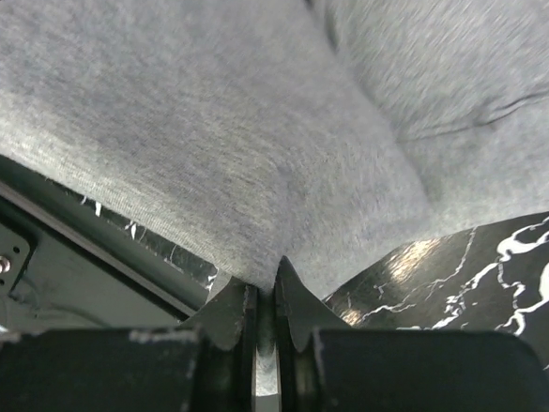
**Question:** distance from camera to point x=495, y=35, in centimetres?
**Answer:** Point x=495, y=35 appears at a camera distance of 22.0 centimetres.

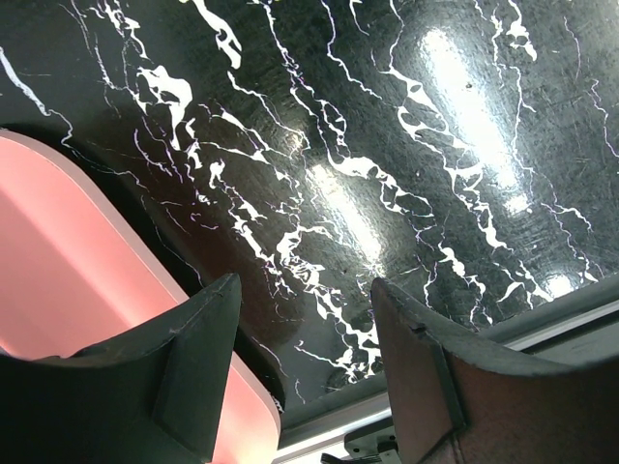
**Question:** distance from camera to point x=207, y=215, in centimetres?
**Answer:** Point x=207, y=215 appears at a camera distance of 29.6 centimetres.

